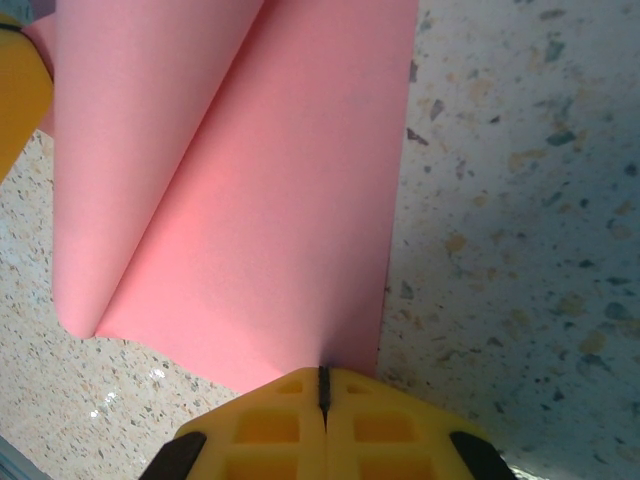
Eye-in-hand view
Which of the point at (336,412) and the point at (192,234) is the camera farther from? Answer in a sentence. Answer: Of the point at (336,412) and the point at (192,234), the camera is farther from the point at (192,234).
Of the point at (371,178) and the point at (262,346), is the latter farther from the camera? Write 1 for yes and 0 for no. Answer: 1
How far is it from the point at (262,346) over to the point at (371,178)? Answer in a sentence. Answer: A straight line from the point at (262,346) to the point at (371,178) would be 5.4cm long.
depth of the point at (133,34)
Answer in a sentence. Answer: The photo places the point at (133,34) at a depth of 6.3cm.
Estimate how far from the lens the point at (102,133) is. Answer in a sentence. Answer: Along the camera's viewing axis, the point at (102,133) is 7.7cm out.
How far into the scene is the point at (333,90), counting from the camera? Answer in a sentence. Answer: The depth of the point at (333,90) is 6.8cm.
Find the distance between the point at (102,133) and the point at (192,234). Answer in a sentence. Answer: The point at (102,133) and the point at (192,234) are 3.0cm apart.
